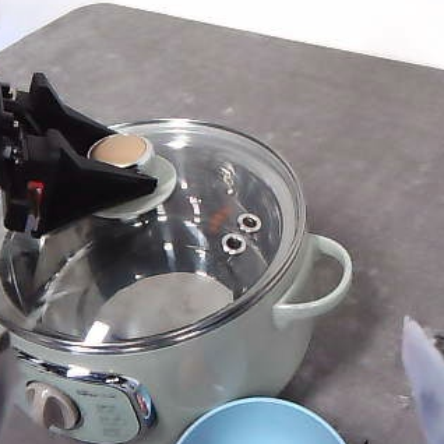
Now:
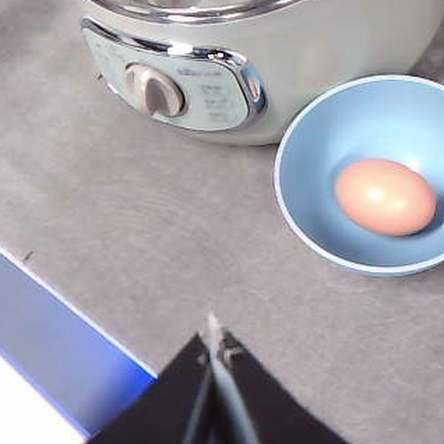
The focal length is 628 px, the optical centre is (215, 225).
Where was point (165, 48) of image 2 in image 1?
[65, 370]
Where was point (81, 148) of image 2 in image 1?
out of view
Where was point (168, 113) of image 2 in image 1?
[64, 426]
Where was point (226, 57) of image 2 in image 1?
[122, 382]
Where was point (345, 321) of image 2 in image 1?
out of view
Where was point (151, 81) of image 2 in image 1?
[50, 399]
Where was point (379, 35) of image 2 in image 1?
[254, 364]
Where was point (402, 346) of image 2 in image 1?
out of view
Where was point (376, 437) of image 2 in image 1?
out of view
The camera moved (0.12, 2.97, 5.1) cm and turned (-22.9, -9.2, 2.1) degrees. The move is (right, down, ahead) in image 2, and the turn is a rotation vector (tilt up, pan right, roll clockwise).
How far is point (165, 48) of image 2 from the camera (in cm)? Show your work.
In image 1: (65, 370)
Lens distortion: small
Without the rotation = (65, 370) rotated by (22.9, 9.2, -2.1) degrees = (172, 118)
Shift in y = 118 - 48 = 70 px
Pixels from centre = 118 - 225 = -107 px
Depth = (focal length * move down - pixels from centre * move ahead) / shift = (628 * 2.97 - (-107) * 5.1) / 70 = (1865.16 - (-545.7)) / 70 = 2410.86 / 70 = 34.4 cm
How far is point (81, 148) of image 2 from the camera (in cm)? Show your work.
In image 1: out of view, so can't triangulate
Estimated depth: about 47.9 cm
